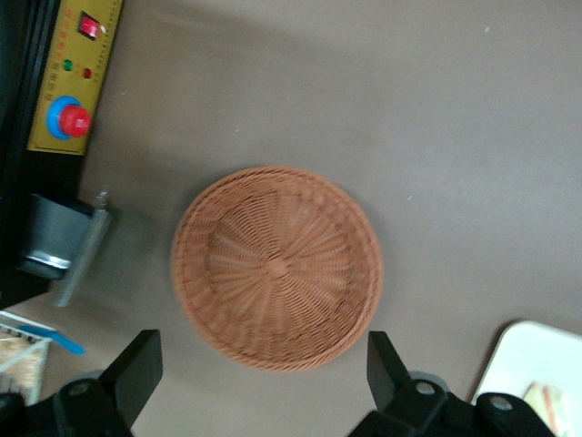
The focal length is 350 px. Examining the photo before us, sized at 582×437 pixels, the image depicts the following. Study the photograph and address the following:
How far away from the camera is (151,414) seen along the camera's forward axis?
0.613 metres

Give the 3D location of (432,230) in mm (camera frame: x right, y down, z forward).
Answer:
(198, 11, 503)

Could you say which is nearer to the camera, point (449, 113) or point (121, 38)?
point (449, 113)

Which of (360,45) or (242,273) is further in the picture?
(242,273)

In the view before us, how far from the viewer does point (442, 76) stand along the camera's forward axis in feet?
1.538

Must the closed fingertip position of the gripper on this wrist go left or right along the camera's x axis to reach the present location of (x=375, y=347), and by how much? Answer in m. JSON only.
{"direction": "right", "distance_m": 0.043}

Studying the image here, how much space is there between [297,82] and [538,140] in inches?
13.12

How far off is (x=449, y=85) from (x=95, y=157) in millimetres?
531

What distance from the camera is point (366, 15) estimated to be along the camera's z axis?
46.9cm

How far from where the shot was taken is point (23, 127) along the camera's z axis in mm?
410

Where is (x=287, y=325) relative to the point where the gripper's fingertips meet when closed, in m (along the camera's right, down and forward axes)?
(0.004, 0.103, 0.372)

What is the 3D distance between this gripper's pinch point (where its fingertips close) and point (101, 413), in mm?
82

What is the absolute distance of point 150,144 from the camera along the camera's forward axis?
53.3 centimetres

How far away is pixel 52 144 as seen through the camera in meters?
0.462

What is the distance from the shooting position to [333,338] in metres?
0.502

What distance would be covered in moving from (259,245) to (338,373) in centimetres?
24.1

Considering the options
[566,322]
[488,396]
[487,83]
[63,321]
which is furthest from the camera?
[63,321]

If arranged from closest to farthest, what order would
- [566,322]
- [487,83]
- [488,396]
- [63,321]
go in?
1. [488,396]
2. [487,83]
3. [566,322]
4. [63,321]

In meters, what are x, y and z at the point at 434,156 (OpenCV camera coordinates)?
(0.195, -0.093, 0.486)

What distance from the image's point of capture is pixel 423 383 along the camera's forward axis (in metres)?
0.106

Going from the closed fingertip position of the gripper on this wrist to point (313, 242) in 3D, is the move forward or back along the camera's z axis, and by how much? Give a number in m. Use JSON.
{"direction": "forward", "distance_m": 0.345}

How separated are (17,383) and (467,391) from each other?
2.429 ft

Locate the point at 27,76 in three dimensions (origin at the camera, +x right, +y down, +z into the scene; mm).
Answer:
(-299, -165, 395)

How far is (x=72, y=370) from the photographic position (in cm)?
61.8

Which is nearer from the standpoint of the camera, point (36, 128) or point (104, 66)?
point (36, 128)

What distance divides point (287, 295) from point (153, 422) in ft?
1.153

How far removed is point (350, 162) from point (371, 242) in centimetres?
12.1
